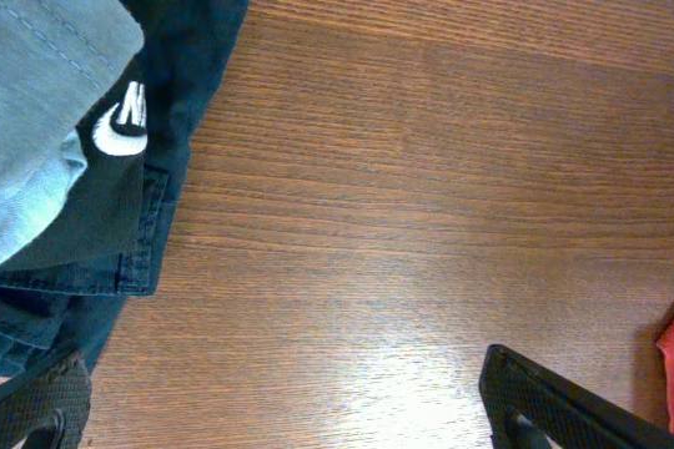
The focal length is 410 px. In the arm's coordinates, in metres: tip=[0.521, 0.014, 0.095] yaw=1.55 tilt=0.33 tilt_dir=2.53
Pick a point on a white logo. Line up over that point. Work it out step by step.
White logo: pixel (116, 144)
Going straight down, the gripper lands at: (245, 256)
Gap right in the image ≈ -0.045 m
Gap up in the image ≈ 0.052 m
Image right, in the arm's axes = (cos(yaw), sin(yaw)) = (cos(1.55), sin(1.55)) = (0.021, 1.000)
Image up, in the arm's axes = (-sin(yaw), cos(yaw)) = (-1.000, 0.021)
Move = gap right × image right + gap up × image up = -0.045 × (0.021, 1.000) + 0.052 × (-1.000, 0.021) = (-0.053, -0.044) m
New position = tip + move = (0.521, 0.014) + (-0.053, -0.044) = (0.468, -0.030) m
Length of the move = √((-0.053)² + (-0.044)²) = 0.069 m
Lined up already (within 0.02 m)? 0.069 ≥ 0.02, so no
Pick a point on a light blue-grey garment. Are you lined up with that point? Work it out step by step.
Light blue-grey garment: pixel (5, 66)
Going straight down, the gripper lands at: (245, 256)
Gap right in the image ≈ -0.059 m
Gap up in the image ≈ 0.068 m
Image right, in the arm's axes = (cos(yaw), sin(yaw)) = (cos(1.55), sin(1.55)) = (0.021, 1.000)
Image up, in the arm's axes = (-sin(yaw), cos(yaw)) = (-1.000, 0.021)
Move = gap right × image right + gap up × image up = -0.059 × (0.021, 1.000) + 0.068 × (-1.000, 0.021) = (-0.069, -0.058) m
New position = tip + move = (0.521, 0.014) + (-0.069, -0.058) = (0.452, -0.044) m
Length of the move = √((-0.069)² + (-0.058)²) = 0.090 m
Lined up (within 0.02 m)? 0.090 ≥ 0.02, so no
